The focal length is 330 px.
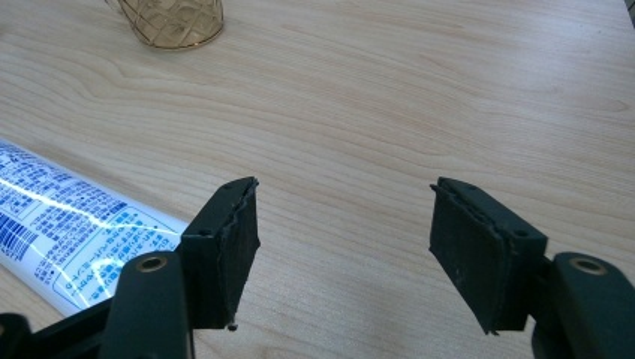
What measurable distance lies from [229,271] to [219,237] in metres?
0.010

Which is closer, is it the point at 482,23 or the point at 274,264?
the point at 274,264

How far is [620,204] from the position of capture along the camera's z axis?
0.558 feet

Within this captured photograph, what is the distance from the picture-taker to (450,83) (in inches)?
9.03

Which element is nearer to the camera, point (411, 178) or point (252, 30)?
point (411, 178)

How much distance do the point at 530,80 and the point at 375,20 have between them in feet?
0.434

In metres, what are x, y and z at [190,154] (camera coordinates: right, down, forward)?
(-0.072, -0.014, 0.186)

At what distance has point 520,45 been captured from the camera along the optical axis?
26.1 centimetres

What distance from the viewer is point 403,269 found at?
147 mm

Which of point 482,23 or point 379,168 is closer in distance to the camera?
point 379,168

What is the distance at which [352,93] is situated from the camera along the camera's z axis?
0.221 meters

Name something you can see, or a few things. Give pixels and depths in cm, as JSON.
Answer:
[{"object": "tube", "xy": [66, 225], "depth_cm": 12.9}]

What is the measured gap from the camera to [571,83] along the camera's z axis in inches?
9.14

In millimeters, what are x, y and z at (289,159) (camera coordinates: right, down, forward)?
(-15, -11, 185)

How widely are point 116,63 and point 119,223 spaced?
6.35 inches

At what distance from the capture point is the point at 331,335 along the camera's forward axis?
130 mm

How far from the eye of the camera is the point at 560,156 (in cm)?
19.0

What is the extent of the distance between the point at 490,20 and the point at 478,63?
7.2 centimetres
